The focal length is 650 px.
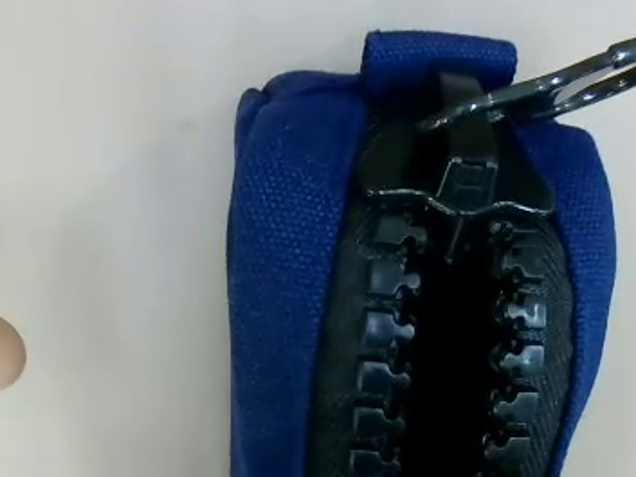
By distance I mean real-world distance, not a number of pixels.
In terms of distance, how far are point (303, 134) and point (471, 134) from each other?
0.03 metres

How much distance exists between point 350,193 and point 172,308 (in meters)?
0.11

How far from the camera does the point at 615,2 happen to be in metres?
0.18

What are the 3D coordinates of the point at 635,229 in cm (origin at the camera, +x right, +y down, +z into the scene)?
(10.5, -0.5, 20.0)

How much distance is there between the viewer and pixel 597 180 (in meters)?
0.11

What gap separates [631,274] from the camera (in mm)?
205

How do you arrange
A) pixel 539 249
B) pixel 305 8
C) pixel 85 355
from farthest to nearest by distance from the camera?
pixel 85 355
pixel 305 8
pixel 539 249

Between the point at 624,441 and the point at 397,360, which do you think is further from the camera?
the point at 624,441

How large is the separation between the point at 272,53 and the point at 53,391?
0.431 ft

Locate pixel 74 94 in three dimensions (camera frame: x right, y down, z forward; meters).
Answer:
(-0.070, -0.043, 0.180)

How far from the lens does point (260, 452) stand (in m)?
0.11

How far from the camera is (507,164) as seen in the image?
0.10 meters

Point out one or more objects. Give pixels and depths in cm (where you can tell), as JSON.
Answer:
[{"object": "navy pouch", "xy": [283, 332], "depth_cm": 10.4}, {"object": "metal ring", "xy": [588, 76]}]

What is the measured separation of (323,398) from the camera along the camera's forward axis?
0.10 m

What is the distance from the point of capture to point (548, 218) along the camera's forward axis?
0.10 m

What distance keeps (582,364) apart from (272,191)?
2.43 inches

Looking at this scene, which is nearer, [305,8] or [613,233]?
[613,233]

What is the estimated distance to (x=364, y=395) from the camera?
101 mm
